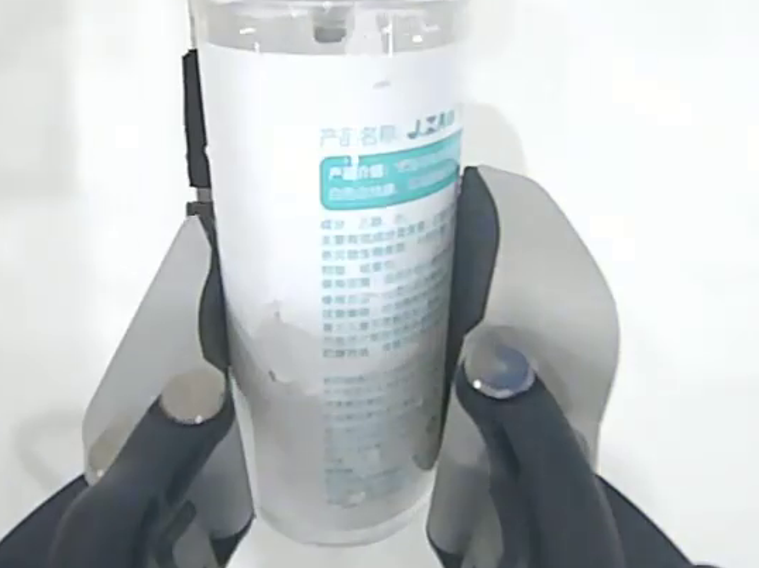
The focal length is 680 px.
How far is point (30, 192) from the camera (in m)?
0.20
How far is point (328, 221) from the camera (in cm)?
8.9
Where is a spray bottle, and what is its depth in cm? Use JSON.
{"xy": [326, 30], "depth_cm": 8.0}
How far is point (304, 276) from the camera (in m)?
0.09
